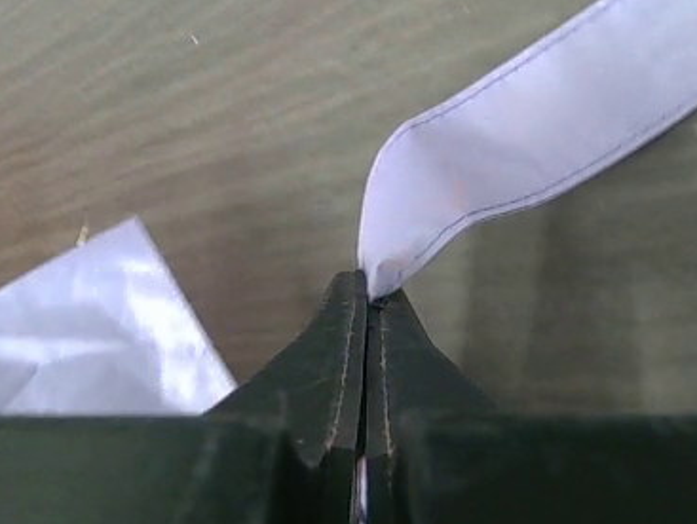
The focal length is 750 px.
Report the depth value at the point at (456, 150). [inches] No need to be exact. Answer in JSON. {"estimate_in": 7}
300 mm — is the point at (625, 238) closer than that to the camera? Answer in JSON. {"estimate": true}
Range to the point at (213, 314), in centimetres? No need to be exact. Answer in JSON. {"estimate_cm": 26}
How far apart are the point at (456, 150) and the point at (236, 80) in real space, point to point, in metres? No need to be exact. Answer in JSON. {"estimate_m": 0.09}
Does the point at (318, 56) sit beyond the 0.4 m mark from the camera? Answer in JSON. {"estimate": false}
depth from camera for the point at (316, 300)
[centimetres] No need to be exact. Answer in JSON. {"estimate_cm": 23}
